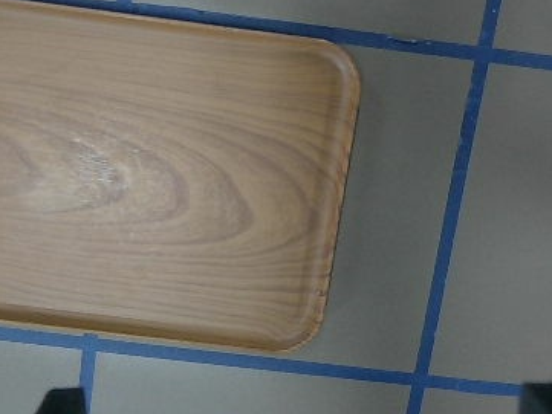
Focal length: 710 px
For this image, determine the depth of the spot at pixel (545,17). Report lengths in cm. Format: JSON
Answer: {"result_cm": 47.7}
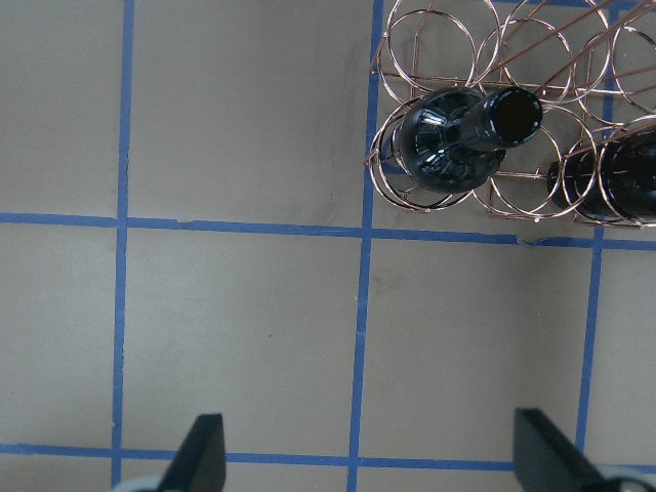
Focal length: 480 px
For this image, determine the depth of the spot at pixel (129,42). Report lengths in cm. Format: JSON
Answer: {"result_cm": 46.5}
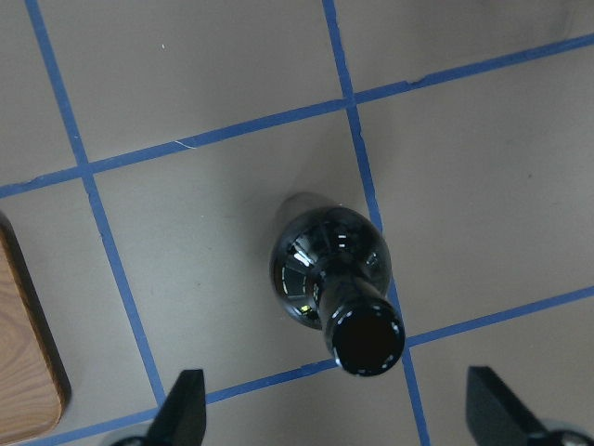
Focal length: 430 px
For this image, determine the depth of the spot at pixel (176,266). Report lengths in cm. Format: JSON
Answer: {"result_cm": 39.9}
